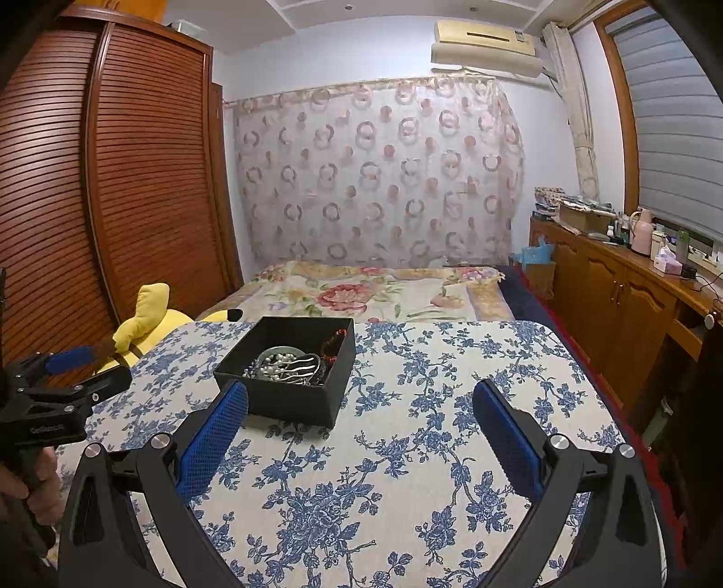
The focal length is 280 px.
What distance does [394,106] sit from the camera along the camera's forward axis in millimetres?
1688

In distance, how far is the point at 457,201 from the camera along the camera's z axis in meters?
1.917

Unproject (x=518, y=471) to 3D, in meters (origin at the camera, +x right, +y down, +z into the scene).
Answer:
(0.048, 0.050, 0.063)

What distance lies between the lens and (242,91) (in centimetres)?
172.1

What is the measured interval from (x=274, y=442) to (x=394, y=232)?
2.020 m

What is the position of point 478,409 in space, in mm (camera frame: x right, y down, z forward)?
(48, 42, 99)

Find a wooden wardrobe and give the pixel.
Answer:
(113, 180)

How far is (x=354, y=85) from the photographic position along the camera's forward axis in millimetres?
1644

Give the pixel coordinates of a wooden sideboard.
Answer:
[623, 284]

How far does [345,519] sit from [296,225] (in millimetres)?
2224

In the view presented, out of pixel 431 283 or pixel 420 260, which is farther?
pixel 420 260

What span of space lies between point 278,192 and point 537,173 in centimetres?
211.7

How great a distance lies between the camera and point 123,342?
504 mm

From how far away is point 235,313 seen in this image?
0.824 metres

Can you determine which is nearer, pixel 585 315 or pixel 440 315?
pixel 440 315

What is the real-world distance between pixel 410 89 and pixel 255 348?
215.7cm

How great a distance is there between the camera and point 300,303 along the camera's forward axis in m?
1.199

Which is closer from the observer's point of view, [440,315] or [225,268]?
[440,315]

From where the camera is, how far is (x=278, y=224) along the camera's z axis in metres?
2.188
